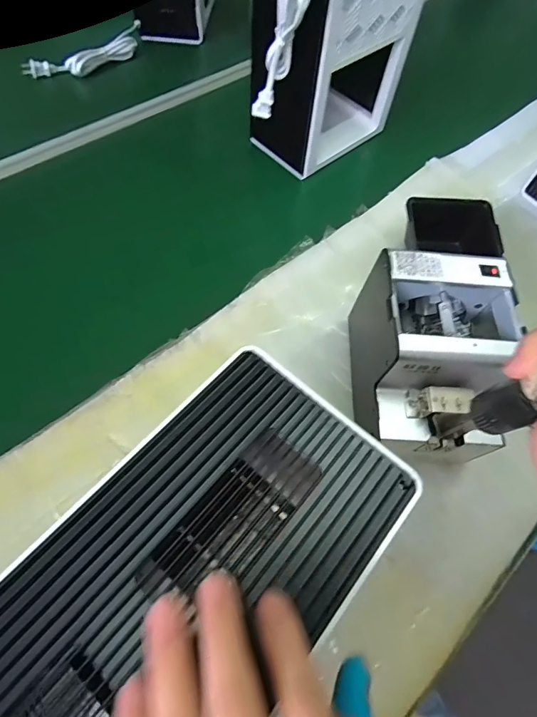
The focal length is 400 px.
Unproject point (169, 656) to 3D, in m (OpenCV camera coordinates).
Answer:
(-0.040, 0.120, 0.162)

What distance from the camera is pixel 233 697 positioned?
0.499 feet

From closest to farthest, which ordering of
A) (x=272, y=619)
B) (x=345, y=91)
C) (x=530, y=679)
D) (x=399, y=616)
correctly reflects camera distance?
(x=272, y=619) → (x=399, y=616) → (x=530, y=679) → (x=345, y=91)

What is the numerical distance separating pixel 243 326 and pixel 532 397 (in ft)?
1.077

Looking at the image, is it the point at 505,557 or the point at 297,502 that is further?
the point at 505,557

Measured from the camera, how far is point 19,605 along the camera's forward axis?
0.633ft

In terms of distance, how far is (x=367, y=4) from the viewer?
0.499 meters

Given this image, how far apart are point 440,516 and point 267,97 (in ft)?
1.923

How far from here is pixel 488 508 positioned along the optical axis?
42.7 centimetres

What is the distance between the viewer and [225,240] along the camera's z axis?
0.832m

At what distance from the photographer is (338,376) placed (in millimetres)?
483

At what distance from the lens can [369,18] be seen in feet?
1.700

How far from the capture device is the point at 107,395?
0.449m

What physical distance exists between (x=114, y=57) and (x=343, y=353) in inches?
30.35

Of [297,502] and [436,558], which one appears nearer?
[297,502]

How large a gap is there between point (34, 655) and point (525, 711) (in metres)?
0.689

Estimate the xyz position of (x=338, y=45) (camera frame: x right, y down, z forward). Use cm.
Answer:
(8.9, -39.7, 51.0)

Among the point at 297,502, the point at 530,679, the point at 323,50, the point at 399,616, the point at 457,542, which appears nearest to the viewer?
the point at 297,502

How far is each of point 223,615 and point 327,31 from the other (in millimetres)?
597

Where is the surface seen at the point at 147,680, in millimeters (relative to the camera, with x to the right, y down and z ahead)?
(-47, 126, 158)

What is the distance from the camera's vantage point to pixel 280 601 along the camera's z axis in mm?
183

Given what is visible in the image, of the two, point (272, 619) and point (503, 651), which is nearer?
point (272, 619)

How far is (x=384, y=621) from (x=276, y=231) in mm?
687
